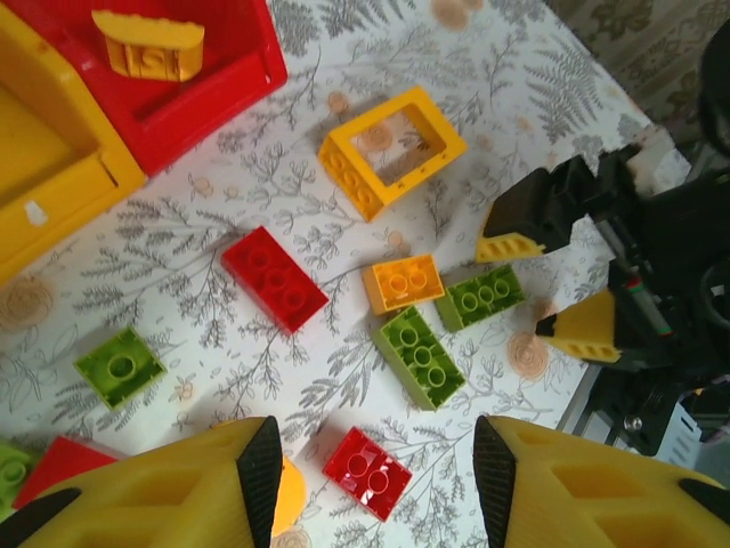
Query: Work out how far the red two-by-four brick at x=257, y=262 is from the camera's viewpoint. Use centimetres.
Result: ~27.1 cm
Query: Determine whether the red two-by-four brick at x=257, y=262 is wider than 6.7 cm. Yes or no?
Result: No
Query: Sanity check: how long is the red two-by-four brick at x=257, y=262 really? Use centimetres.
Result: ~6.2 cm
